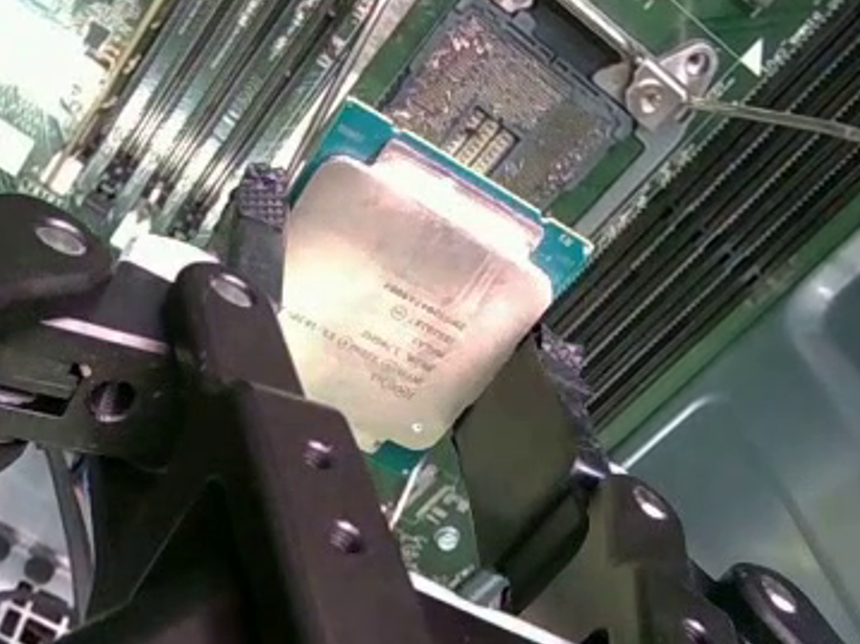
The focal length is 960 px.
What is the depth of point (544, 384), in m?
0.142
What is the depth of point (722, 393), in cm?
25.2
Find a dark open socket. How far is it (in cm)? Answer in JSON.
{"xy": [525, 75], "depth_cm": 22.0}
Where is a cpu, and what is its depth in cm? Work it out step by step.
Location: (418, 314)
Endpoints: (286, 217), (504, 362)
Size in pixels = √((504 − 286)² + (362 − 217)²) = 262 px
True size ≈ 4.2 cm
Depth = focal length × true size / size in pixels = 960 × 4.2 / 262 = 15.4 cm
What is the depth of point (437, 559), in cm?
30.2
